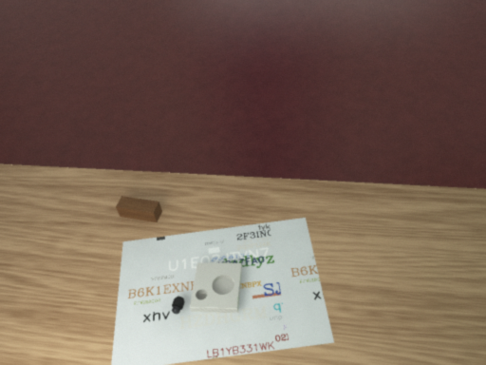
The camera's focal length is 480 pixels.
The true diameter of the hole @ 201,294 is 0.026 m.
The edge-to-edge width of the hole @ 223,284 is 0.050 m.
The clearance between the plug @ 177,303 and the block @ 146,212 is 0.237 m.
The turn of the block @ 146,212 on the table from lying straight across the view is 15 deg.
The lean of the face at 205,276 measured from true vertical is 90 deg.
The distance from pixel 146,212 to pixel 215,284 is 0.269 m.
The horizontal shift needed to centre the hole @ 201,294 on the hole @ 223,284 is 0.053 m.
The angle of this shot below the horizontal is 47 deg.
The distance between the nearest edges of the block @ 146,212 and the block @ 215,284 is 0.183 m.
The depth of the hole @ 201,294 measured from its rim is 0.019 m.
